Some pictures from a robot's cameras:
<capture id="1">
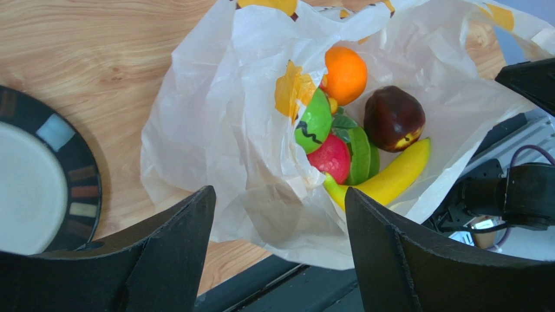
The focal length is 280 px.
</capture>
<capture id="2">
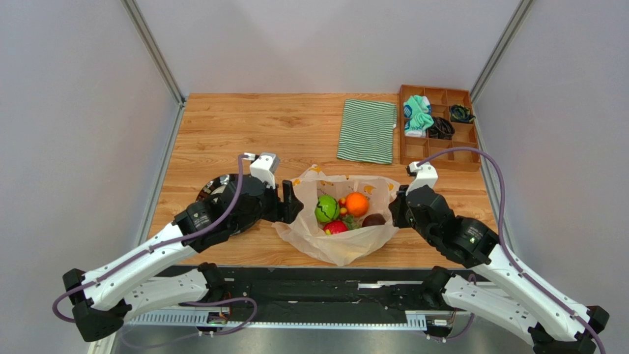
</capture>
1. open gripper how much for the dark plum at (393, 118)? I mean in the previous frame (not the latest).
approximately 7.8 centimetres
